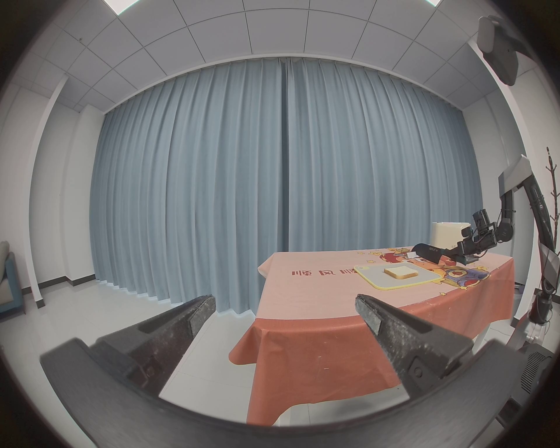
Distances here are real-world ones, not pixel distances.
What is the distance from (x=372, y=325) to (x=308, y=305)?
245 mm

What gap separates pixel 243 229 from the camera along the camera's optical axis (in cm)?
127.8

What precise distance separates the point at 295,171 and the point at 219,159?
26.91 inches

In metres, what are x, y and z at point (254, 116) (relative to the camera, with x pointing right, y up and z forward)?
(-0.239, 0.975, 1.207)

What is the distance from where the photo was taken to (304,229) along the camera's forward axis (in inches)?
49.66

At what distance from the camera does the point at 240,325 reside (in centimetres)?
114.9

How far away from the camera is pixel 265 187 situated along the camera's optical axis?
1.241 metres

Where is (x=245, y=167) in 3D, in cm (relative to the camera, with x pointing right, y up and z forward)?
(-30.0, 47.7, 124.9)

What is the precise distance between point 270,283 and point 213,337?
107.3cm

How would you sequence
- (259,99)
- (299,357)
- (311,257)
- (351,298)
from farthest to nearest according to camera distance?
(259,99) > (311,257) > (351,298) > (299,357)

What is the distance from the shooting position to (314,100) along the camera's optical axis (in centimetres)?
120.9

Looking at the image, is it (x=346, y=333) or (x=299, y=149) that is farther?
(x=299, y=149)

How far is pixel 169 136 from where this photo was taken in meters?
1.207

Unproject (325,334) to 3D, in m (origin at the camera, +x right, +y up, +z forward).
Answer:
(0.074, -0.183, 0.207)

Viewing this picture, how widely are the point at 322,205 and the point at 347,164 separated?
455 mm

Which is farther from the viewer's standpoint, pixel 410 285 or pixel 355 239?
pixel 355 239

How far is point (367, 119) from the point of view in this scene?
4.008ft

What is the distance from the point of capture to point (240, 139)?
122.7 cm

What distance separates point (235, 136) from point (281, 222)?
88.4 cm

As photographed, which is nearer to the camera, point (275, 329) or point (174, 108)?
point (275, 329)

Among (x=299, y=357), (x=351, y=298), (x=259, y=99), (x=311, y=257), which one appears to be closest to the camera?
(x=299, y=357)

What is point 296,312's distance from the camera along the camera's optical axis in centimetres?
26.7

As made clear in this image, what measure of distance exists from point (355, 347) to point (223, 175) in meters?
1.385
